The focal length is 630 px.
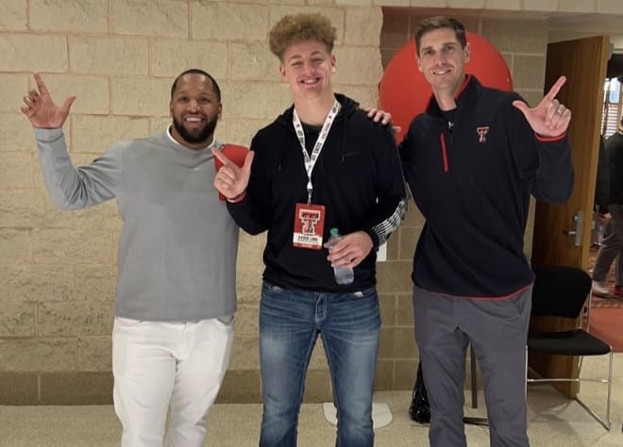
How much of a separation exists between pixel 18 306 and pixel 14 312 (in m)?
0.04

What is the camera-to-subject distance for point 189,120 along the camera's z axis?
198 cm

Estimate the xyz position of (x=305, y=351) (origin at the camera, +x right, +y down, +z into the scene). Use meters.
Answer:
(-0.02, 0.41, 2.01)

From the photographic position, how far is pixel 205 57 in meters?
3.12

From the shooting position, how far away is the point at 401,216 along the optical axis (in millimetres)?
2027

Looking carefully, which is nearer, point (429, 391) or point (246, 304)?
point (429, 391)

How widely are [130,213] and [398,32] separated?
6.60ft

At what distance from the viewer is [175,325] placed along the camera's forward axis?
200cm

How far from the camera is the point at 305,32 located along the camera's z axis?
1.88m

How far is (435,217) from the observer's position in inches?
83.0

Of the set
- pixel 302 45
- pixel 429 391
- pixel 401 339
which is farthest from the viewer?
pixel 401 339

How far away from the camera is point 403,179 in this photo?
2.01 meters

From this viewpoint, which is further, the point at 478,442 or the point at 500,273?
the point at 478,442

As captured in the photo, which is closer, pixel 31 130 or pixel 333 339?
pixel 333 339

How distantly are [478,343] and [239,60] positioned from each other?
1818 mm

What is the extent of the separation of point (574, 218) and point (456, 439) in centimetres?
190

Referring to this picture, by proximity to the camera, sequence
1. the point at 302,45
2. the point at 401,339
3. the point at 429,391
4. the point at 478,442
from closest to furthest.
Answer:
the point at 302,45 → the point at 429,391 → the point at 478,442 → the point at 401,339

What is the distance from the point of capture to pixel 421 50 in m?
2.10

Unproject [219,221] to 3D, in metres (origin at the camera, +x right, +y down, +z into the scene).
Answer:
(-0.29, -0.01, 2.01)

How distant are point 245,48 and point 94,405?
79.0 inches

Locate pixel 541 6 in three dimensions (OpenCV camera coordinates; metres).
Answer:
(1.17, -1.11, 3.23)

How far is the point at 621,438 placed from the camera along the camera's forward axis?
3.11 m

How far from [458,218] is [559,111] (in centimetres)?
45
